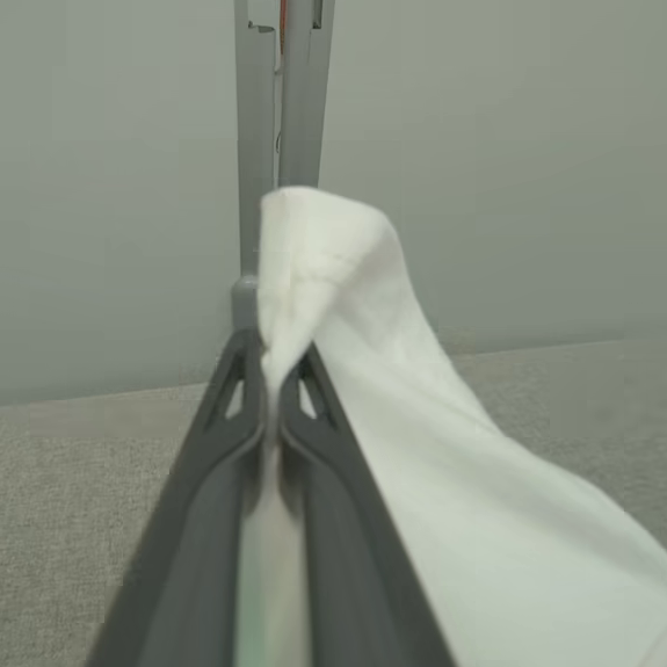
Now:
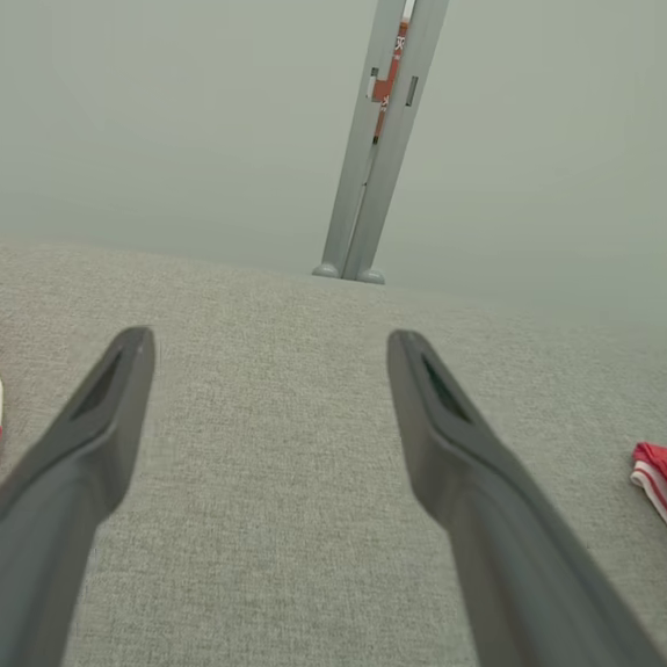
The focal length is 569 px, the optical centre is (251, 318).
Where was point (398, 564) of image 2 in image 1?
out of view
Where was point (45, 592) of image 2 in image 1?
on the gripper
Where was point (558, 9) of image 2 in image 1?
out of view
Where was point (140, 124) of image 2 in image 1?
out of view
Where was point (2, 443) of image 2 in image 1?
out of view
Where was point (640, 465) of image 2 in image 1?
out of view
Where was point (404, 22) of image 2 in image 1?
out of view
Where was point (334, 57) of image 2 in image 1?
out of view
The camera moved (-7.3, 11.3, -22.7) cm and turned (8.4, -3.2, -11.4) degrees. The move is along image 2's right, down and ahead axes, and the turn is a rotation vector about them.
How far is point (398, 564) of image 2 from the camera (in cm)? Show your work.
Same point in image 1: out of view, so can't triangulate
Estimated depth ≈ 22.9 cm
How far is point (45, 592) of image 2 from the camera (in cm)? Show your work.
Same point in image 1: it moves with the camera, so can't triangulate
Estimated depth ≈ 6.4 cm
